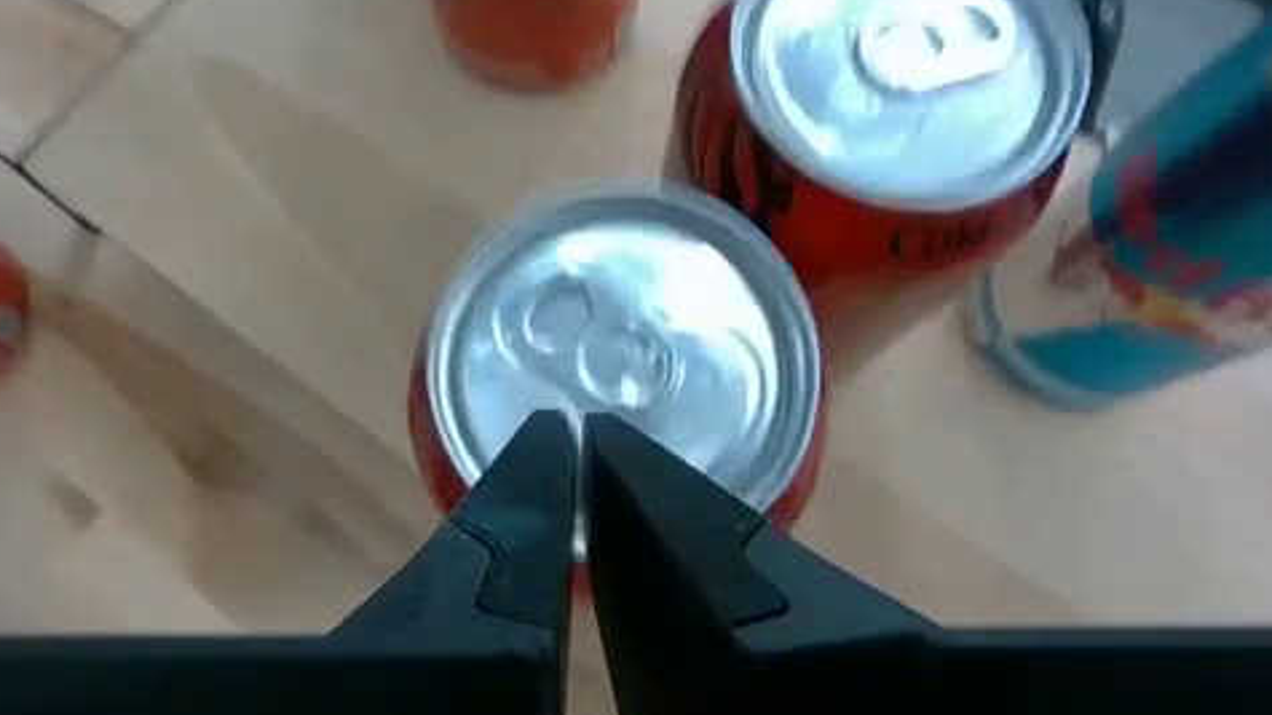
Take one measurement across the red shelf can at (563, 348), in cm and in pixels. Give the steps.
Real size ~ 5.3 cm
Endpoints: (422, 341), (820, 363)
Apparent size = sqrt((820 - 422)**2 + (363 - 341)**2) = 399 px
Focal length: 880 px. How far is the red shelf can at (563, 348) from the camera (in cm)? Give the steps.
Depth = focal length * real size / apparent size = 880 * 5.3 / 399 = 11.7 cm
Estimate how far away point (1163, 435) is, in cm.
23.1
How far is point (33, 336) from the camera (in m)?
0.312
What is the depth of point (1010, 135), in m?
0.128
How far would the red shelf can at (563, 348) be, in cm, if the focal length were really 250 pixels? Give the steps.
Depth = focal length * real size / apparent size = 250 * 5.3 / 399 = 3.3 cm
